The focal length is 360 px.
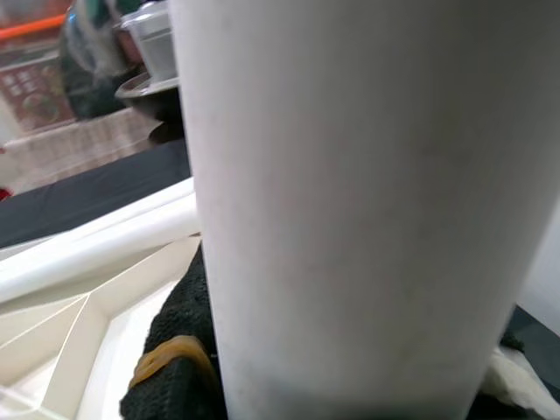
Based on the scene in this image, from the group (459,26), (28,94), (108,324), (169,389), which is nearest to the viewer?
(459,26)

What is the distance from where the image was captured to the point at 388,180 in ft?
0.136

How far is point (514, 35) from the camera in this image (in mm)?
36

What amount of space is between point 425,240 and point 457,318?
1.7 centimetres

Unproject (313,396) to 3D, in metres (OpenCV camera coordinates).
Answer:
(0.006, 0.032, 0.060)

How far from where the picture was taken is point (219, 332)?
0.206 ft

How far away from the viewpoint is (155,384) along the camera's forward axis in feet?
0.204

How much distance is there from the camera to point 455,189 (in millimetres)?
42

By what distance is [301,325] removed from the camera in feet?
0.173

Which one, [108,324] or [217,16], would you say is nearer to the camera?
[217,16]

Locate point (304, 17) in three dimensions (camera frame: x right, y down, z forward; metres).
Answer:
(0.003, -0.020, 0.036)

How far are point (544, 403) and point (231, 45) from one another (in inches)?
3.03

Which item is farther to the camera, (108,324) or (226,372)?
(108,324)

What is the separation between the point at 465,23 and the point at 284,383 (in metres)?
0.057

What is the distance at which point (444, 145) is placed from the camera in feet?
0.130

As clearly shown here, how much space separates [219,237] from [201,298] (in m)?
0.023

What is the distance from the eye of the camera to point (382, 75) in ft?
0.122

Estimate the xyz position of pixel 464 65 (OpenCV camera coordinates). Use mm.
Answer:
(20, -15, 37)

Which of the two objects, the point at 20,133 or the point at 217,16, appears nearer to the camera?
the point at 217,16

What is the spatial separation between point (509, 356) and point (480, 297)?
0.089ft

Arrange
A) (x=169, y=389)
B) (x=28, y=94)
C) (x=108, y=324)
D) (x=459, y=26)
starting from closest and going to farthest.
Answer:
(x=459, y=26)
(x=169, y=389)
(x=108, y=324)
(x=28, y=94)

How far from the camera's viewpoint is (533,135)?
41 millimetres
